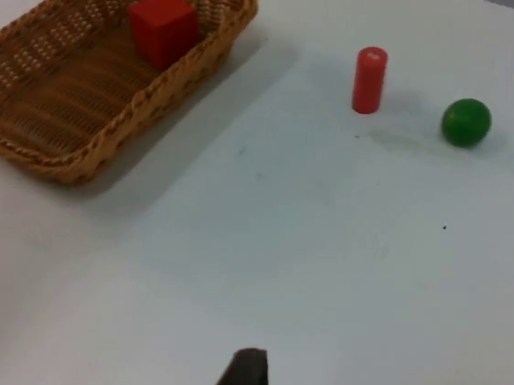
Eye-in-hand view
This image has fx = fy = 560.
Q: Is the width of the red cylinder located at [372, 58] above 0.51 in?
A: yes
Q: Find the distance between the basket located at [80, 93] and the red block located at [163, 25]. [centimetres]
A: 10.9
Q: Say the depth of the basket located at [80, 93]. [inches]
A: 22.2
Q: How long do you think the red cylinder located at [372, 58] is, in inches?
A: 2.6
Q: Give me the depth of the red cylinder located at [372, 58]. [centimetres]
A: 52.2
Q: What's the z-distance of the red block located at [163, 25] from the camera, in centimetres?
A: 54.3
